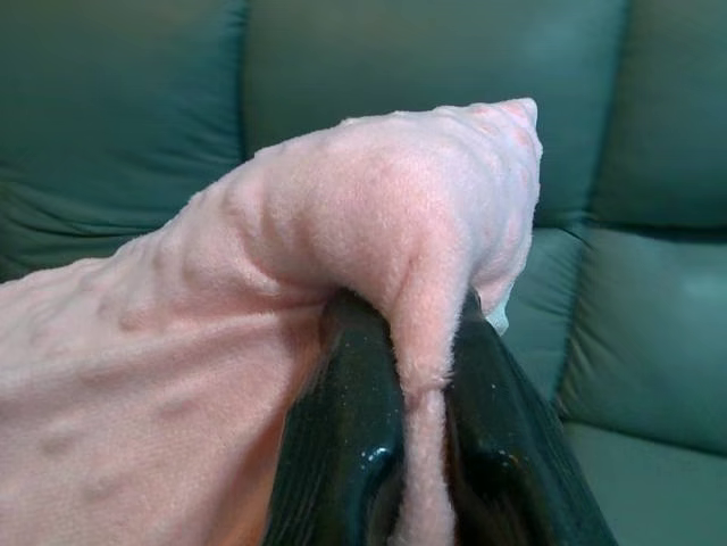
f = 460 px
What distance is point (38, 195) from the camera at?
83.6 cm

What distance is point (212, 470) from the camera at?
9.7 cm

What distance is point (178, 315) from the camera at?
11.4 cm

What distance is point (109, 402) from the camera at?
10.9 cm

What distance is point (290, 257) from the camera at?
9.6 cm

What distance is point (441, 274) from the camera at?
7.0 cm

